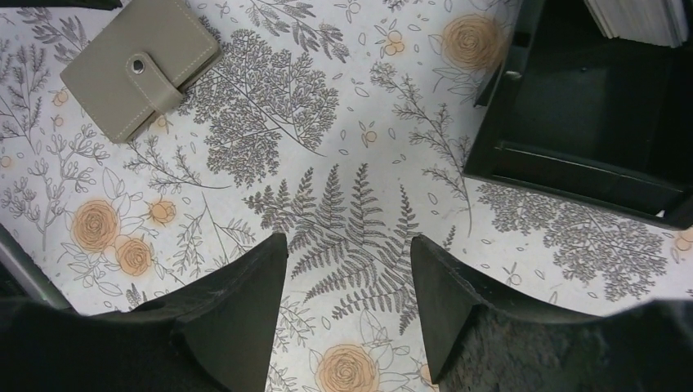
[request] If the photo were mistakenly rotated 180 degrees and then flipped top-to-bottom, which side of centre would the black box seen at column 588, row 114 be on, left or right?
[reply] left
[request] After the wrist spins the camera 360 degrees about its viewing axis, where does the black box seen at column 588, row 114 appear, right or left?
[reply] right
